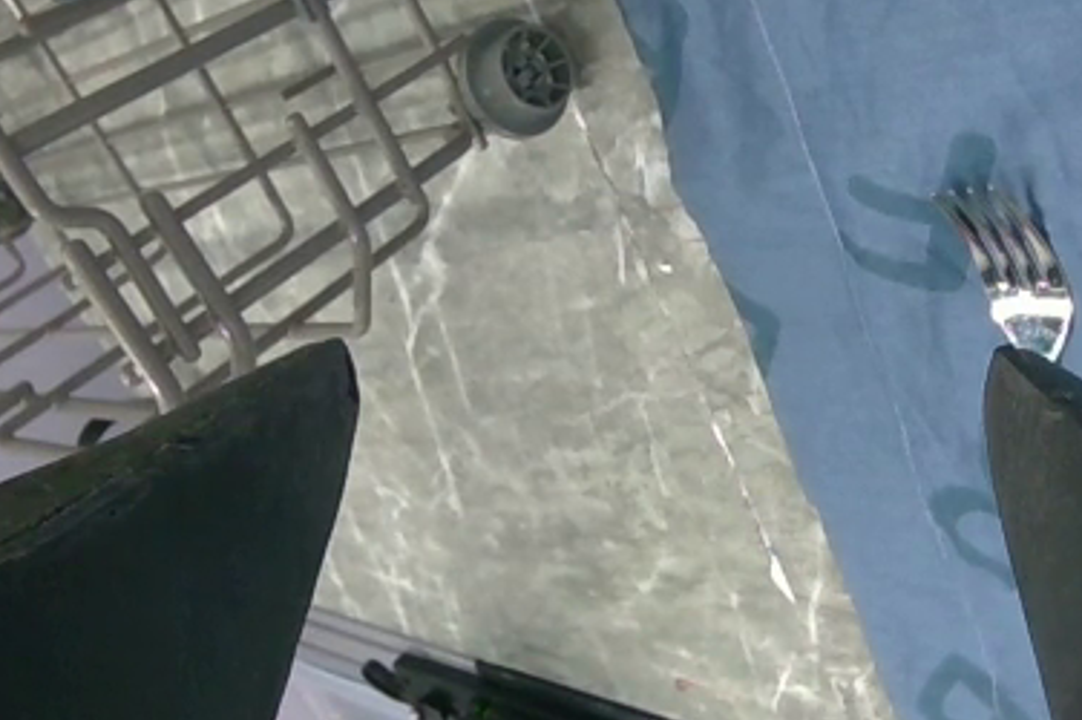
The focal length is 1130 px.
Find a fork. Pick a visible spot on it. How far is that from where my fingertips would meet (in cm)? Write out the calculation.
Where the fingertips would meet: pixel (661, 377), depth ~ 14.9 cm
Fork: pixel (1017, 263), depth ~ 28.7 cm
Ahead = object depth - fingertip depth = 28.7 - 14.9 = 13.8 cm
Right of the fingertips ~ 8.5 cm
Down from the fingertips ~ -1.2 cm
Total distance = sqrt(ahead**2 + right**2 + down**2) = sqrt(13.8**2 + 8.5**2 + (-1.2)**2) = 16.3 cm
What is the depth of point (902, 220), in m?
0.300
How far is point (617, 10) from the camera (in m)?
0.325
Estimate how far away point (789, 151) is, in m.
0.311
